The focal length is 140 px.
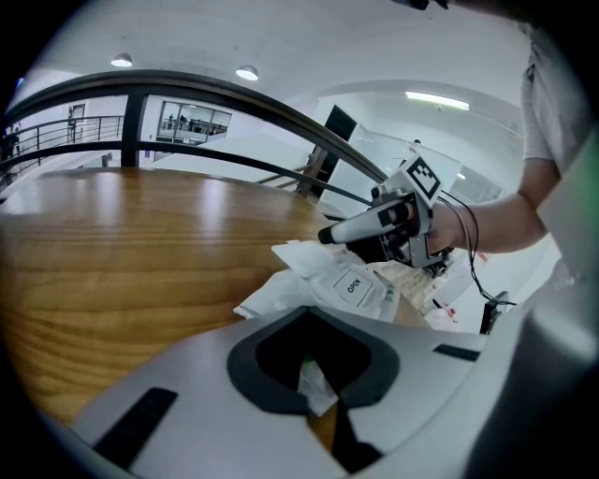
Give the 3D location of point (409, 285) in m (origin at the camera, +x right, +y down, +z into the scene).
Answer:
(1.833, 0.807, 2.041)

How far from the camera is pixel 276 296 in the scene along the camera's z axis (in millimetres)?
120

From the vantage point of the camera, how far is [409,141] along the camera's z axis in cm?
233.5

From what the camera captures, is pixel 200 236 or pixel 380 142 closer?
pixel 200 236

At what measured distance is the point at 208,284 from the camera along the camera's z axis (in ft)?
0.41

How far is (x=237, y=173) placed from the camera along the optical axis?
1.70 meters

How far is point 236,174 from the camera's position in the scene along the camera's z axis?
5.562ft

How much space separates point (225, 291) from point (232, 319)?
0.03 m

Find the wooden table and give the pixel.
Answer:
(132, 254)

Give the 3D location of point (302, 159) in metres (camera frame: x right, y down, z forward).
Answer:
(-0.010, -1.313, 2.134)

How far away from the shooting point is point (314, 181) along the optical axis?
67.3 centimetres

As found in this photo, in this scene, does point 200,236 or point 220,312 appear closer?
point 220,312

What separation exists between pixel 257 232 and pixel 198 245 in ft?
0.31

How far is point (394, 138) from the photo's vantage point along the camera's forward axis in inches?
105.28

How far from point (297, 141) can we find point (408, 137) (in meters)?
2.64

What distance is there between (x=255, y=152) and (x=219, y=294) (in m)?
2.10

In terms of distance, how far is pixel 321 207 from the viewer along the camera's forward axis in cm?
367.6

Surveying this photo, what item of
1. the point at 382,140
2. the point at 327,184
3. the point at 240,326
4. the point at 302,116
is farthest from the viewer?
the point at 382,140
